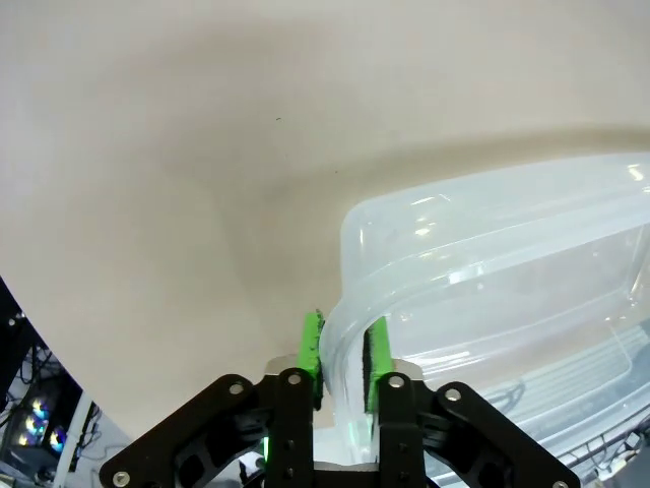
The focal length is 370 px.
Prompt: From where this photo was taken, how far away is the point at [423, 54]? No need to be exact.
Response: about 161 mm

Prompt: Can you estimate how far the point at [515, 66] is from the point at [154, 174]? No need to be exact.
Response: about 204 mm

Prompt: Do you think the point at [154, 174] or the point at [355, 238] is closer to the camera?
Response: the point at [154, 174]

Prompt: Identify the one closer to the camera: the point at [515, 66] or the point at [246, 296].
Response: the point at [515, 66]

